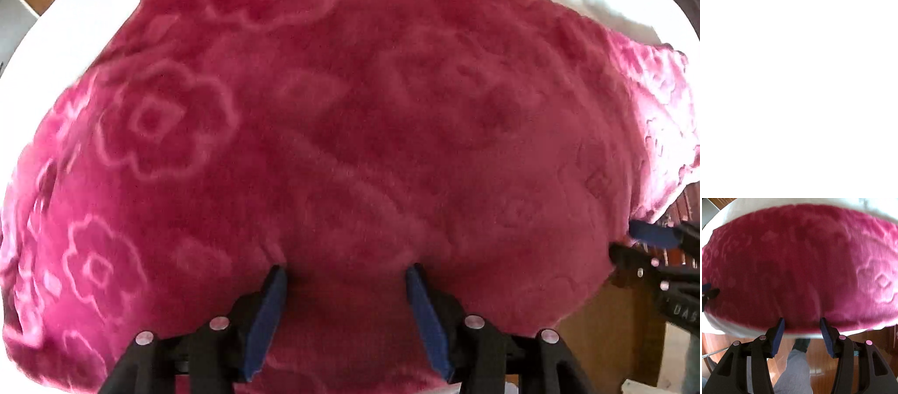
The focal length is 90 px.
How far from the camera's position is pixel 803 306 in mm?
119

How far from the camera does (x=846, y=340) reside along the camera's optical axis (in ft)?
0.223

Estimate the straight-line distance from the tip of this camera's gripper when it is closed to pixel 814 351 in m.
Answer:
0.807

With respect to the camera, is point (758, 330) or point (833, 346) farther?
point (758, 330)

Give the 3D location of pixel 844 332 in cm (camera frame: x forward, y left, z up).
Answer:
(11.6, -6.3, -5.1)

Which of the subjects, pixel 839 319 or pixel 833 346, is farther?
pixel 839 319

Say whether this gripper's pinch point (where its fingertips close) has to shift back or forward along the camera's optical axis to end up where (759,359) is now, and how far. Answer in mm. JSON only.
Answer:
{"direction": "back", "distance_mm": 80}

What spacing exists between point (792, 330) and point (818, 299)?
0.054 metres

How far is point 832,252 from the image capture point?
0.114 meters

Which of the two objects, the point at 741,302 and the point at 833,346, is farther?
the point at 741,302

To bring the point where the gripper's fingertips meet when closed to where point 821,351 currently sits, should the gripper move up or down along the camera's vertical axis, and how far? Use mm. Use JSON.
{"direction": "down", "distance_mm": 478}

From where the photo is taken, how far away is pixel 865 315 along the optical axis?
11.3 centimetres

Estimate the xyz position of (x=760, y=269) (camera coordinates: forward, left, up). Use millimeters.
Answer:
(121, 56, 37)

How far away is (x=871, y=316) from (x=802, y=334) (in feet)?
0.360

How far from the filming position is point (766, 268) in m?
0.121

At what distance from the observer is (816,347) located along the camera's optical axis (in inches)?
30.07

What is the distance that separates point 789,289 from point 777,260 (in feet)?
0.142

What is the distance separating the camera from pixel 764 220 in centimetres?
11.8

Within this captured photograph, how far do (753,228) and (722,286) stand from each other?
11.7 cm

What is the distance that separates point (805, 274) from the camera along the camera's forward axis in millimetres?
118

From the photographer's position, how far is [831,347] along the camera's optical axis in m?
0.069

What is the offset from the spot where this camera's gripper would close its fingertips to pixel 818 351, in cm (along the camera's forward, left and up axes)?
(63.0, -16.6, -47.6)

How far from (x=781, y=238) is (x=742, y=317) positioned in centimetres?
13.5

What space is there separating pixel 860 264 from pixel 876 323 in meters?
0.099

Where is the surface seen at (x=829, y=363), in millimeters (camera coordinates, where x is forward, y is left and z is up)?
(731, -301, -690)
